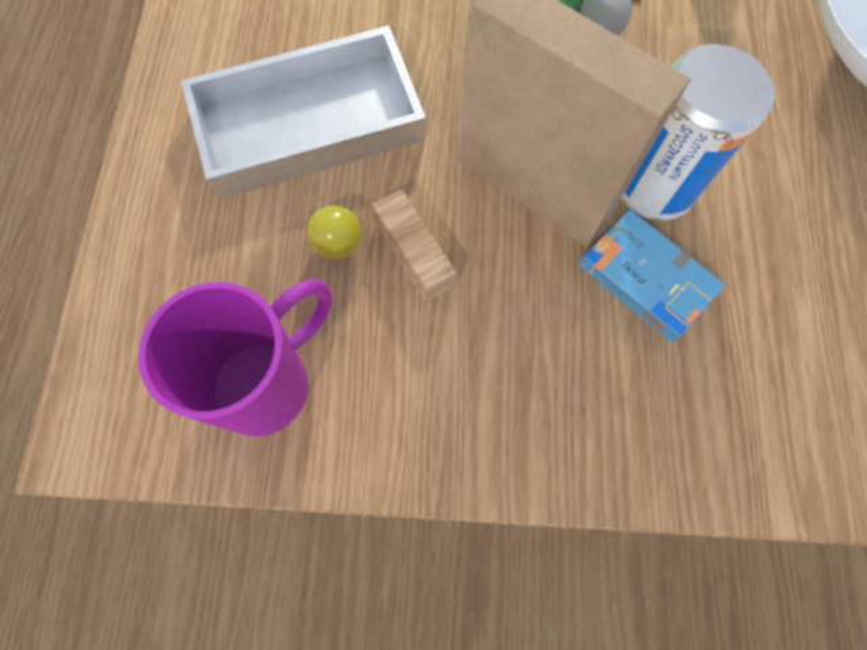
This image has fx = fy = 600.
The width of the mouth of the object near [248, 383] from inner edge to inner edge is 2.8 inches.
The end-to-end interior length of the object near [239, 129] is 6.4 inches.
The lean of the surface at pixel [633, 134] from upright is 0 deg.
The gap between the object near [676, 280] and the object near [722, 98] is 0.3 inches.
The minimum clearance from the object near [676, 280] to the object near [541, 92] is 0.2 inches.
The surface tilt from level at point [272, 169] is 90 deg.
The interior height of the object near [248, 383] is 4.0 inches.
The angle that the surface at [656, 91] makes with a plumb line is 90 deg.
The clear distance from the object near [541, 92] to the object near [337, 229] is 4.0 inches.
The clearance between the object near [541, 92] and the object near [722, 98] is 0.6 inches.
